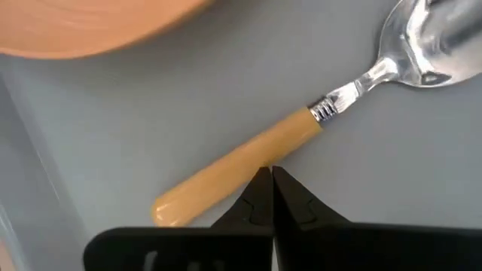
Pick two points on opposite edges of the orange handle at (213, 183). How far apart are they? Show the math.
Physical size ~ 9.2 cm
Endpoints: (155, 221), (314, 119)
Size in pixels = sqrt((314 - 155)**2 + (221 - 119)**2) = 189 px
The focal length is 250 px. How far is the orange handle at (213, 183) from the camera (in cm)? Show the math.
Distance from the camera = focal length * physical size / size in pixels = 250 * 9.2 / 189 = 12.2 cm
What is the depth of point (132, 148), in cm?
13.9
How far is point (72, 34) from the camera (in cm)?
11.8
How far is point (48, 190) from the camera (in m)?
0.156
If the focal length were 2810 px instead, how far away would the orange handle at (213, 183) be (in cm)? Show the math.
Distance from the camera = focal length * physical size / size in pixels = 2810 * 9.2 / 189 = 136.8 cm
